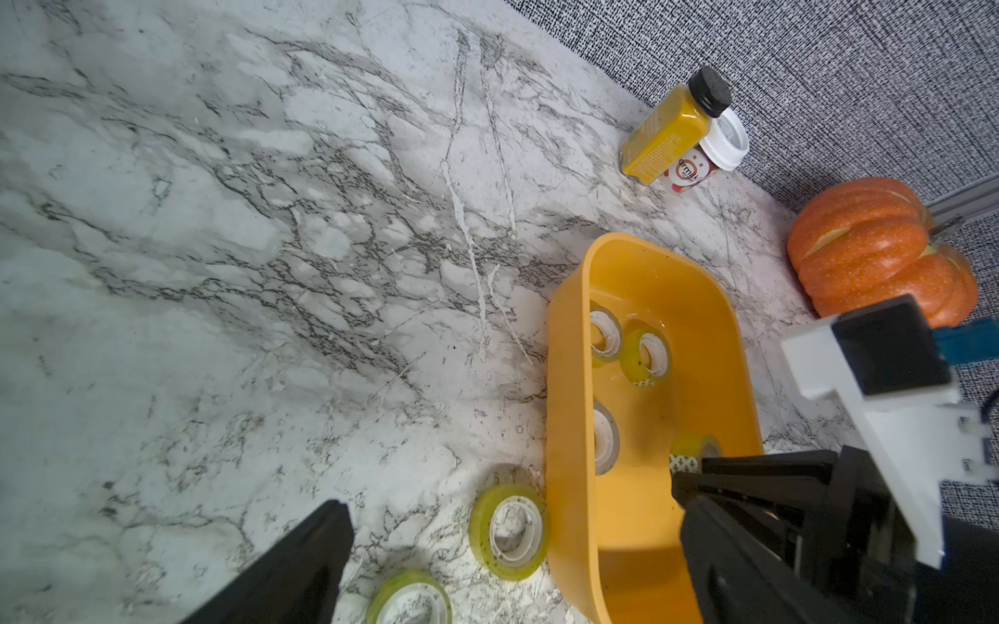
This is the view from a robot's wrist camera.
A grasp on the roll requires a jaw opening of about 4.8 cm.
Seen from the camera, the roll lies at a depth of 19.3 cm.
